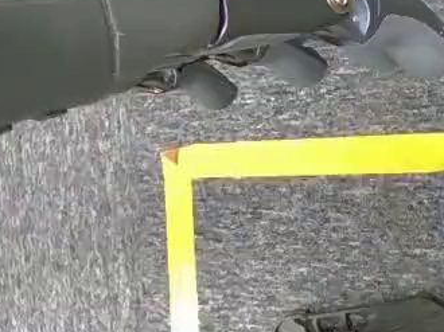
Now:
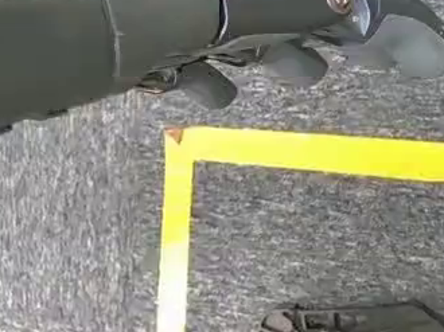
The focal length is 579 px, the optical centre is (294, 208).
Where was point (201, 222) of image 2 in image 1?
[205, 238]
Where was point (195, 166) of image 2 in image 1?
[194, 184]
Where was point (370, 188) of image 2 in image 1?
[368, 186]
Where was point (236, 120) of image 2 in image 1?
[229, 134]
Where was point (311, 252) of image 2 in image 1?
[316, 255]
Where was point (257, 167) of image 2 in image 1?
[255, 178]
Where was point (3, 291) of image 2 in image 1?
[18, 329]
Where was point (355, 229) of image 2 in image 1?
[357, 228]
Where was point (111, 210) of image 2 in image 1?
[116, 237]
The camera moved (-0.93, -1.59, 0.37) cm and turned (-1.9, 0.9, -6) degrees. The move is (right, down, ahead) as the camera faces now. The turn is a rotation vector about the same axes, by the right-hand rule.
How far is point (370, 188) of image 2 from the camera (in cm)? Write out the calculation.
Match in image 1: (368, 186)
Lens distortion: small
Corrected for the turn = (368, 186) rotated by (1.9, -0.9, 6) degrees = (362, 174)
Parallax in y = 174 − 188 = -14 px
Pixels from centre = 174 − 208 = -34 px
Depth = (focal length × move down − pixels from centre × move ahead) / parallax = (579 × (-1.59) − (-34) × 0.37) / (-14) = (-920.61 − (-12.58)) / (-14) = -908.03 / (-14) = 64.9 cm
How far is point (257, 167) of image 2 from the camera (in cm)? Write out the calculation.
Match in image 1: (255, 178)
Lens distortion: small
Corrected for the turn = (255, 178) rotated by (1.9, -0.9, 6) degrees = (250, 154)
Parallax in y = 154 − 167 = -13 px
Pixels from centre = 154 − 208 = -54 px
Depth = (focal length × move down − pixels from centre × move ahead) / parallax = (579 × (-1.59) − (-54) × 0.37) / (-13) = (-920.61 − (-19.98)) / (-13) = -900.63 / (-13) = 69.3 cm
